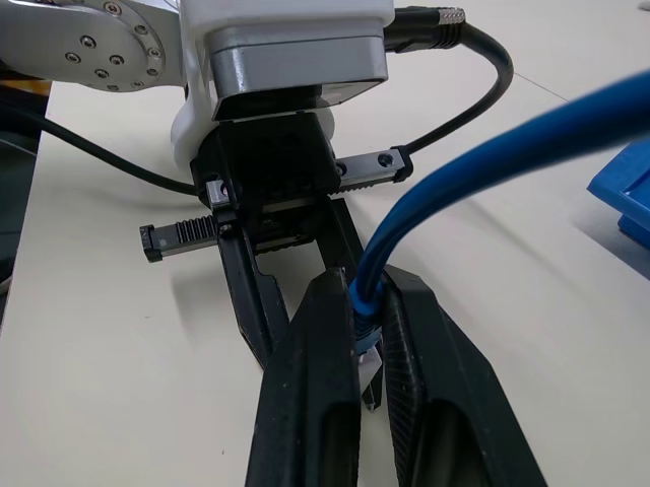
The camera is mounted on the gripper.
foreground pick, the point at 165,296 vs the point at 280,197 = The point at 280,197.
the point at 628,210–the point at 280,197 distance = 6.3 inches.
the point at 408,279 camera range = 3.3 inches.
farther one between the point at 413,19 and the point at 447,269 = The point at 447,269.
nearest to cam (the point at 628,210|the point at 324,301) = The point at 324,301.
the point at 165,296 distance from the point at 413,19 = 5.5 inches.
the point at 324,301 distance from the point at 447,269 = 5.0 inches.
